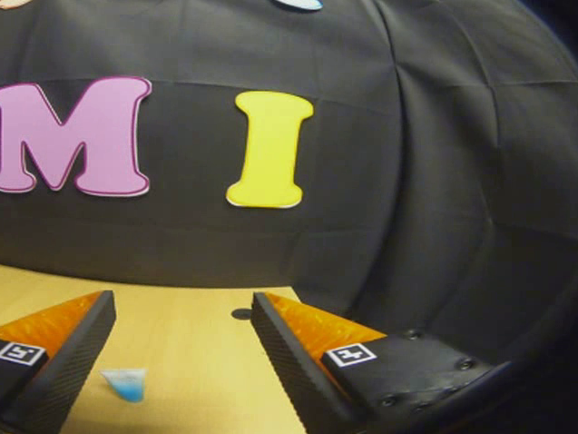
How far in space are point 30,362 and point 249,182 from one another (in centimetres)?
53.8

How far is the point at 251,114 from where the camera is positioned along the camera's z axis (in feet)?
1.676

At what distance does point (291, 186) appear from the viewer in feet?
1.969

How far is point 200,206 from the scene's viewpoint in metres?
0.543

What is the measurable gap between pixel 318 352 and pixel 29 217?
65.2 centimetres

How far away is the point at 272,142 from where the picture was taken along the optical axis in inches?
21.54

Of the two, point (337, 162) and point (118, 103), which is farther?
point (337, 162)

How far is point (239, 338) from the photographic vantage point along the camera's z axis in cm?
48.4

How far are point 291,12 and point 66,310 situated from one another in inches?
27.74

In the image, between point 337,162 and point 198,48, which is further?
point 337,162

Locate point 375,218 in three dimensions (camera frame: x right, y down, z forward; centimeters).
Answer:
(24.8, 0.7, 72.7)

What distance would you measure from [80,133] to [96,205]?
17.8 centimetres

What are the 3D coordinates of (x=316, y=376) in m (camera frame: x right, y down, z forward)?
(0.016, 0.059, 0.076)

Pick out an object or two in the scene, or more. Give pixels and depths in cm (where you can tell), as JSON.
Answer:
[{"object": "table", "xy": [187, 326], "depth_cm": 48.2}, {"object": "pale blue tube", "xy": [124, 382]}]

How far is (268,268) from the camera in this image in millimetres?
667

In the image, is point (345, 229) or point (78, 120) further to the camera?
point (345, 229)

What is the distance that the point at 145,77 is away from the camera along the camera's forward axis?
403 millimetres

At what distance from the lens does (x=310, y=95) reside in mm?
544
